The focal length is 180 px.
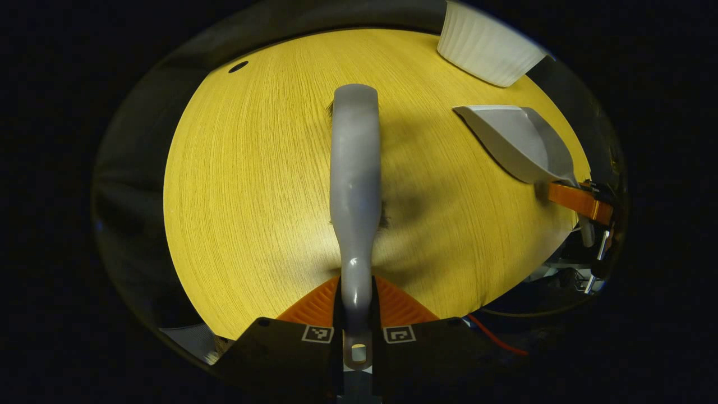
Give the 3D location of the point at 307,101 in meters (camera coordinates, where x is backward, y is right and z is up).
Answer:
(-0.173, -0.060, 0.140)

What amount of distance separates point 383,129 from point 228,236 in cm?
21.0

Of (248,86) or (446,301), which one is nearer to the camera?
(446,301)

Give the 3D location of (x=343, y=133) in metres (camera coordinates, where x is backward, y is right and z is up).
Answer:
(-0.112, -0.011, 0.055)

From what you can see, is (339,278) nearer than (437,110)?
Yes

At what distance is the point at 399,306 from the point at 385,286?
1.07 inches

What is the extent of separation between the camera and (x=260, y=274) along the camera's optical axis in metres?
0.150

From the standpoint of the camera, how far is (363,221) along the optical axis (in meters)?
0.113

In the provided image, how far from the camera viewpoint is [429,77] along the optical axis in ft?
0.606

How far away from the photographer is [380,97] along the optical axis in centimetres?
17.6

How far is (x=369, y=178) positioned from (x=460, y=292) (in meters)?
0.170

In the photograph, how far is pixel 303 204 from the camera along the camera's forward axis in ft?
0.522

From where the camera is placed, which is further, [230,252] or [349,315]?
[230,252]

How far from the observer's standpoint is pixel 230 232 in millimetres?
155

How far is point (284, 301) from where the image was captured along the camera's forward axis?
0.147m

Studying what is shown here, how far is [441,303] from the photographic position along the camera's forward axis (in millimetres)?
150

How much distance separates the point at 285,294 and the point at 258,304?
0.043m

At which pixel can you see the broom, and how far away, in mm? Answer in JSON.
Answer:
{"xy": [354, 185], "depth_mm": 111}

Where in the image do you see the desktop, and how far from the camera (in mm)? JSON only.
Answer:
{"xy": [252, 169], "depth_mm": 163}
